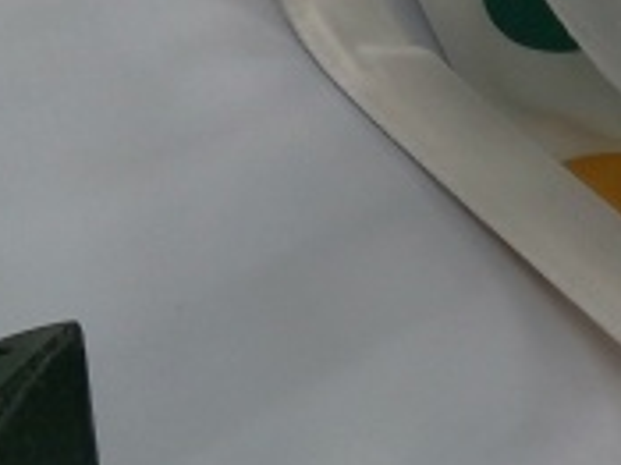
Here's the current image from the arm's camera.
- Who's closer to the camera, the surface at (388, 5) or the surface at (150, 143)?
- the surface at (150, 143)
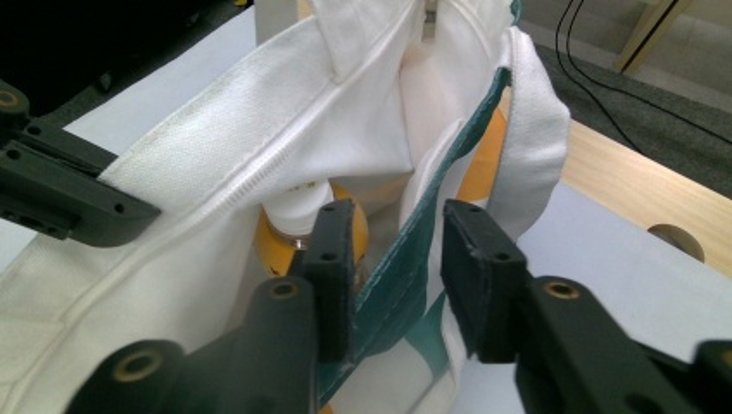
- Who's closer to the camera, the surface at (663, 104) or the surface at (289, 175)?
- the surface at (289, 175)
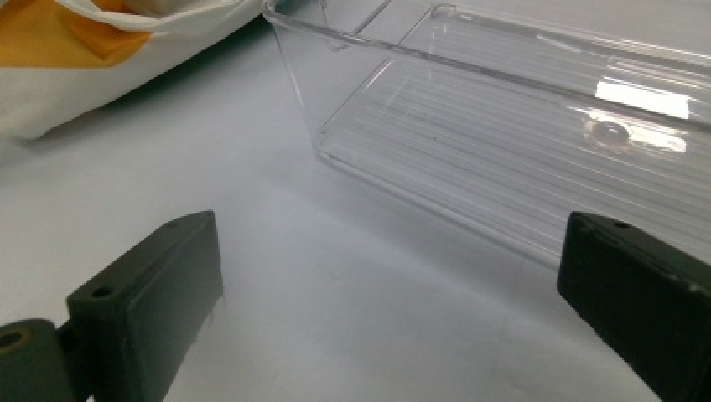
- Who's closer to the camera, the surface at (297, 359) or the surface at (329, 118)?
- the surface at (297, 359)
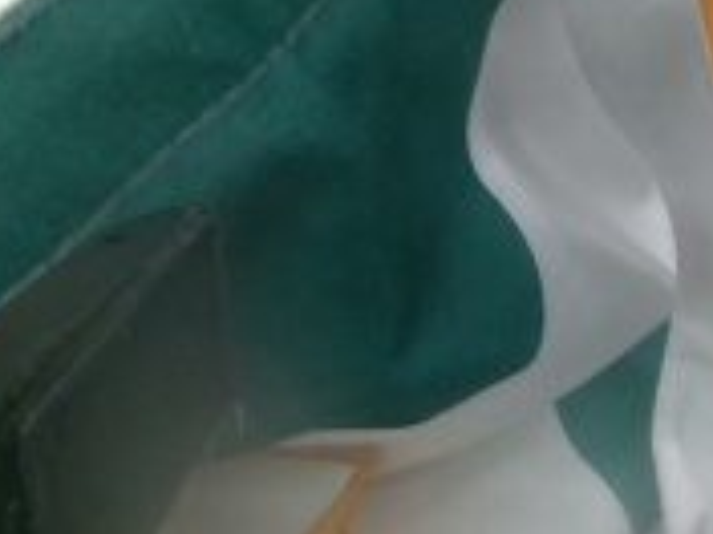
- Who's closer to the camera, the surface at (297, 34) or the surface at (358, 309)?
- the surface at (297, 34)
